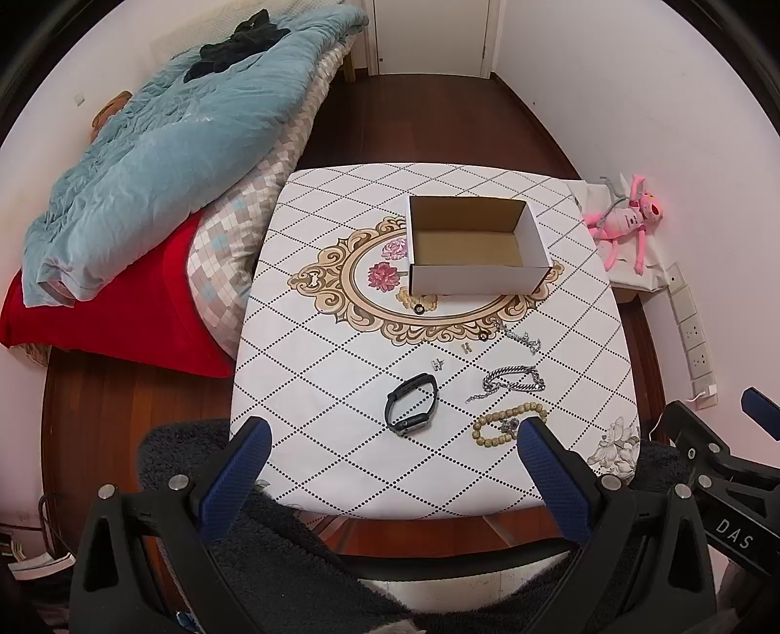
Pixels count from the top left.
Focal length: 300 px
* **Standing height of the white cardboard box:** 6.7 cm
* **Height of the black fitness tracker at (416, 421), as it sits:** 3.2 cm
